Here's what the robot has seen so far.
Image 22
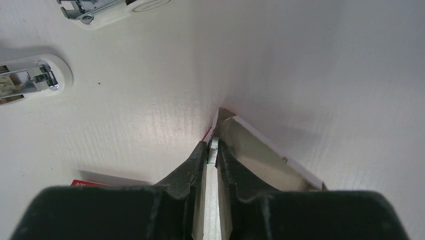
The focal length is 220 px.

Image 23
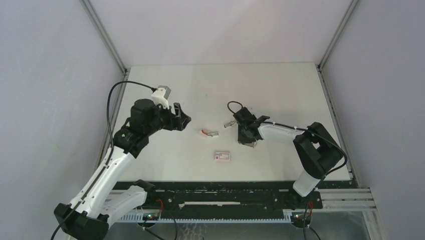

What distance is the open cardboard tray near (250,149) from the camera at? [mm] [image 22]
145 mm.
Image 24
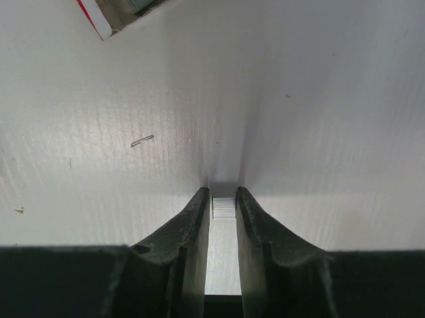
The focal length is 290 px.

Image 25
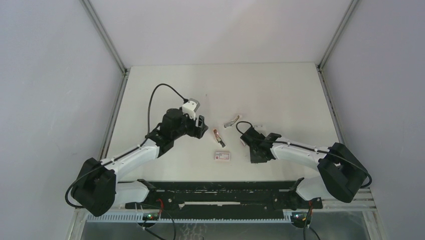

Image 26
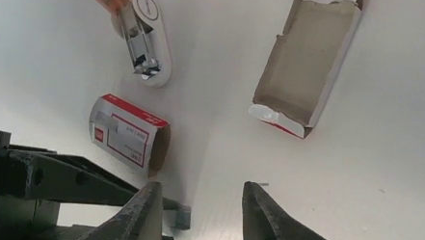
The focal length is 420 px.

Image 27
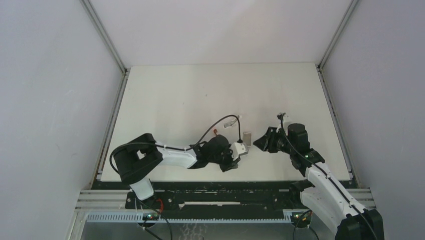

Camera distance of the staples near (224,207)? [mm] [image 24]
156 mm.
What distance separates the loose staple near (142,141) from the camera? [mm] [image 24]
137 mm.
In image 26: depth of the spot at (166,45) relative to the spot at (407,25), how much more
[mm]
93 mm.
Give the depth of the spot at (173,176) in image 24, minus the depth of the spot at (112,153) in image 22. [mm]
-27 mm.
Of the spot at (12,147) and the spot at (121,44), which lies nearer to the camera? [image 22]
The spot at (121,44).
